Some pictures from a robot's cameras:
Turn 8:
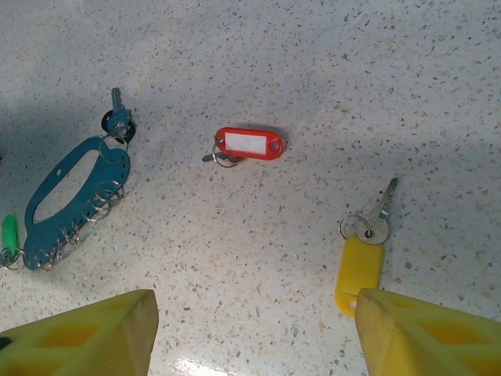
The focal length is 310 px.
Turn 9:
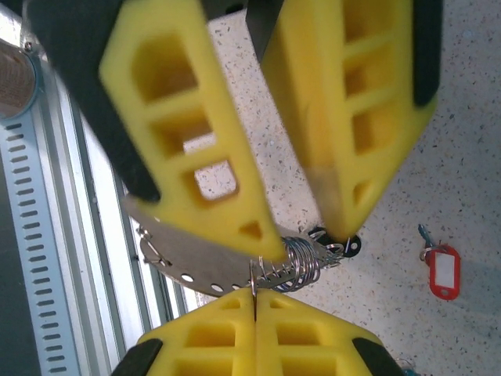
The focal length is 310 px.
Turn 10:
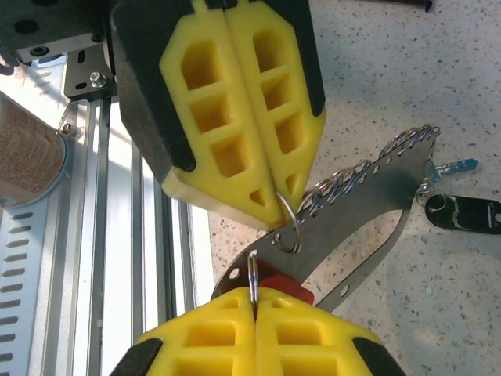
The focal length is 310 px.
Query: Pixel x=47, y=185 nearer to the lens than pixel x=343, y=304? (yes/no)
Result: no
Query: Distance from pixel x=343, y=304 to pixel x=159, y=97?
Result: 0.16 m
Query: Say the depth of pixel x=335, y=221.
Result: 0.13 m
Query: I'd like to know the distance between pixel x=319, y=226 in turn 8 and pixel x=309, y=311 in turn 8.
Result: 0.05 m
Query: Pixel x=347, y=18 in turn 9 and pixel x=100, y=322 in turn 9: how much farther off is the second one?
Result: 0.23 m
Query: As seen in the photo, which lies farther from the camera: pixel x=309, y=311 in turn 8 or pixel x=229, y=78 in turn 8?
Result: pixel x=229, y=78 in turn 8
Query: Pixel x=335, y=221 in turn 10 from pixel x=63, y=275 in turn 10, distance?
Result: 0.20 m
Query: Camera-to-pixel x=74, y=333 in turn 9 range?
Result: 0.29 m
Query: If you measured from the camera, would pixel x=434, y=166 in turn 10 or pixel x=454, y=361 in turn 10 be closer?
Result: pixel x=454, y=361 in turn 10
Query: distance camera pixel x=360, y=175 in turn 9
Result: 0.07 m
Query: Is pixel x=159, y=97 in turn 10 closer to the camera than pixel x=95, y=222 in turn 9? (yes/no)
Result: yes
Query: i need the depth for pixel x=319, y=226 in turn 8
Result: 0.19 m
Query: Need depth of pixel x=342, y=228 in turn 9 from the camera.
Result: 0.08 m
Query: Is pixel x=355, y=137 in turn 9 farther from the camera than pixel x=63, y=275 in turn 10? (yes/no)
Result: no
